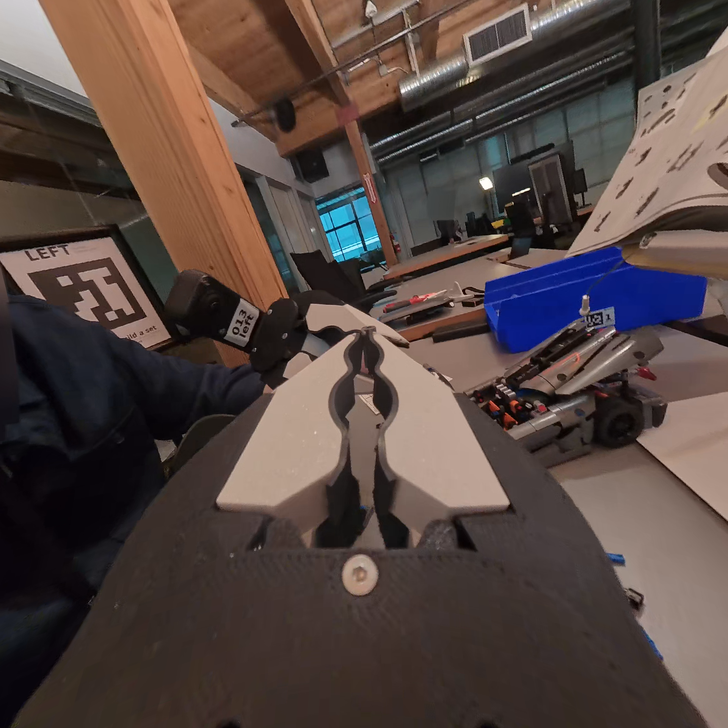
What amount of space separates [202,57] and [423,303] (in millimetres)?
4280

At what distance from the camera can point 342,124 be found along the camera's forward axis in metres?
4.545

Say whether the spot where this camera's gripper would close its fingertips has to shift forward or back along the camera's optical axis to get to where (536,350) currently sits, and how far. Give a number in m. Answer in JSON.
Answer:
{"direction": "forward", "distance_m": 0.210}

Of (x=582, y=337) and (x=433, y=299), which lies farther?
(x=433, y=299)

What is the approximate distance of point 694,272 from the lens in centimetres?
22.7

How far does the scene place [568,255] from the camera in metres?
0.392

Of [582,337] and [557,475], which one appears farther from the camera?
[582,337]

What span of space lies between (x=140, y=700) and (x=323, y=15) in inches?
197.02

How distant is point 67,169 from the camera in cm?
199.2

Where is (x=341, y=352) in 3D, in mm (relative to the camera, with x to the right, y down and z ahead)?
(-8, -4, 114)

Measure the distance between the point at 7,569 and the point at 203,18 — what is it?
4394mm

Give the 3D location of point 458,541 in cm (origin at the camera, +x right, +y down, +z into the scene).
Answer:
(1.8, 3.4, 5.9)

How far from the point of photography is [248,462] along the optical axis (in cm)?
7.2

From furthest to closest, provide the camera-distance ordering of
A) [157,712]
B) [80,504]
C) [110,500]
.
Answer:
[110,500] → [80,504] → [157,712]

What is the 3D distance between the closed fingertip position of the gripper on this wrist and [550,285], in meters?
0.661

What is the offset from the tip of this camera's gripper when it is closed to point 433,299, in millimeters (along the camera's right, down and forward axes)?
(191, -161, 685)

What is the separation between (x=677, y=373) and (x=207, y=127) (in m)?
0.975

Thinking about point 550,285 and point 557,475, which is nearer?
point 557,475

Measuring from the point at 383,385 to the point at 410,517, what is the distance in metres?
0.041

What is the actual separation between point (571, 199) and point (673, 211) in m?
1.551

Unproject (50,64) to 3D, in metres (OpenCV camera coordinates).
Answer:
(-1.794, -1.718, 1.750)

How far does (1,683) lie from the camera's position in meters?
0.235

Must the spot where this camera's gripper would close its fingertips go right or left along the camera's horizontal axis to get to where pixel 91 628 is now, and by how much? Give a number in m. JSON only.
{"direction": "left", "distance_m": 0.042}

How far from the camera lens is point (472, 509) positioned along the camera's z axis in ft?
0.208

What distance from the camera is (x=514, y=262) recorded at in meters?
1.244

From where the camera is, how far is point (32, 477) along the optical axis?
11.20 inches

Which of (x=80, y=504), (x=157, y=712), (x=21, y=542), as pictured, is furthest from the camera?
(x=80, y=504)
